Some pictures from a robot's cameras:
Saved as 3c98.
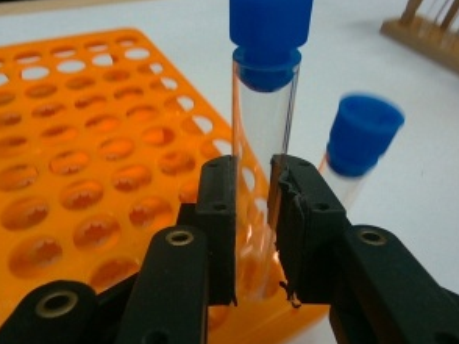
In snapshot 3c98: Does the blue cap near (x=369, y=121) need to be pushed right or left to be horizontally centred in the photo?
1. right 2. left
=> 2
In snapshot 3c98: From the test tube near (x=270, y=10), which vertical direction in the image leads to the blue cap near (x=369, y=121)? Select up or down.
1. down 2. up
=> 1
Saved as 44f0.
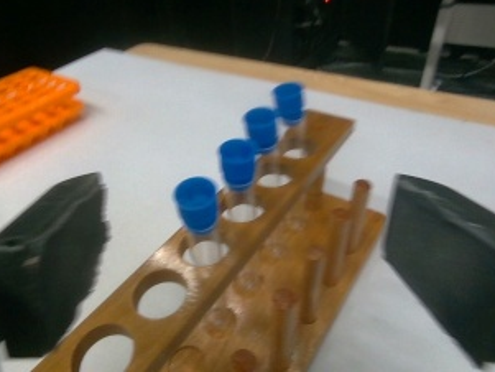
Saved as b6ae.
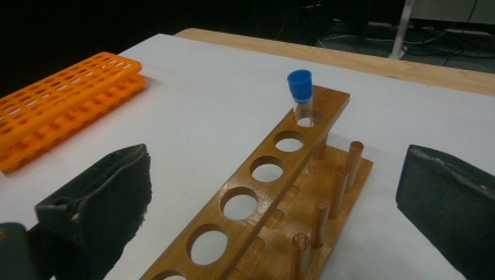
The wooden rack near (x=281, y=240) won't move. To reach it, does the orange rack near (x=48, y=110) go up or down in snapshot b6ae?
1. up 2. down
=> 2
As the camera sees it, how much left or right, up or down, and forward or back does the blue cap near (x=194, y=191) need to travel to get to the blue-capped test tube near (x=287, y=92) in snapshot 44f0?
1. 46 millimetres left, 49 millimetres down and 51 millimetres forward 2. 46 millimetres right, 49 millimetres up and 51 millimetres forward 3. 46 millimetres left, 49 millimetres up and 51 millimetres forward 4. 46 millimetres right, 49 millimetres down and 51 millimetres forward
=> 2
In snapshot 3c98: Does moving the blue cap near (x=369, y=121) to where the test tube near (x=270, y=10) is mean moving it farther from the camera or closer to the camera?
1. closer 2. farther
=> 1
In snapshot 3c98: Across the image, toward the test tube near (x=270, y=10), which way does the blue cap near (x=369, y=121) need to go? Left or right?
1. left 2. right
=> 1
